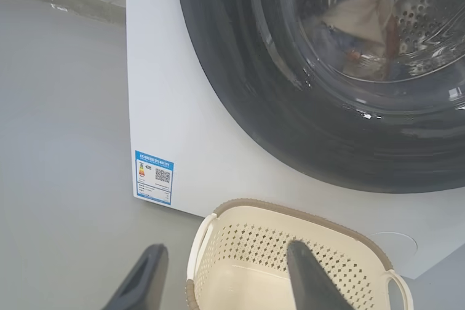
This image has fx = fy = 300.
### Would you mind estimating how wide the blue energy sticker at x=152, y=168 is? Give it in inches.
2.5 in

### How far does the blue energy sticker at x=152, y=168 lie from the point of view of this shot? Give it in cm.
49.5 cm

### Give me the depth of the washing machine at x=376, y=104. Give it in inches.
14.4 in

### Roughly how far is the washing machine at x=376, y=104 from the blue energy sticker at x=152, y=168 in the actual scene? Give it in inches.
13.4 in

